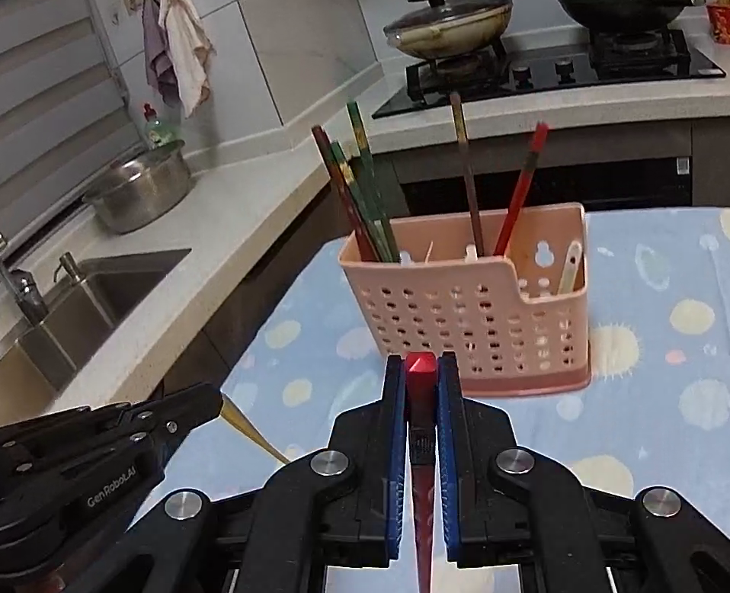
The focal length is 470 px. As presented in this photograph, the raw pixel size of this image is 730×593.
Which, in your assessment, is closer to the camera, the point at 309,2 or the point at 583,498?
the point at 583,498

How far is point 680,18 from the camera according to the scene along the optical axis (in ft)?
2.942

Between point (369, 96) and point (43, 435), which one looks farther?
point (369, 96)

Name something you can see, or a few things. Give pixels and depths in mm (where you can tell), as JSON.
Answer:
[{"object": "pink utensil holder", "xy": [467, 322], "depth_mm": 350}, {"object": "red chopstick", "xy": [425, 543]}]

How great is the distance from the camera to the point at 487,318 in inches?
13.51

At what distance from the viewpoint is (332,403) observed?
0.448 m

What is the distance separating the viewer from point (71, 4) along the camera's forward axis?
2.855ft

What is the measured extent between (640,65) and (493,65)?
337mm

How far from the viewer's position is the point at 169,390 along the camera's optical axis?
0.555 meters

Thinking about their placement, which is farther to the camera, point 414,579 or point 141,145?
point 141,145

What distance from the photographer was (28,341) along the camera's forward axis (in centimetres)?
76.3

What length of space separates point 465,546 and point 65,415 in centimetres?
20.9

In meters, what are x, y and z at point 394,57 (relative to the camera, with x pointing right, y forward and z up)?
(0.077, 1.334, 0.738)

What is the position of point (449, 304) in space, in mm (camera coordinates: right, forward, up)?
(62, 341, -6)

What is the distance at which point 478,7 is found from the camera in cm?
88.0

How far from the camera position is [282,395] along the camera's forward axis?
0.478m

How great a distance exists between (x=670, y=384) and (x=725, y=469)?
0.094 m

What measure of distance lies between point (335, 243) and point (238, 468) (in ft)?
1.211
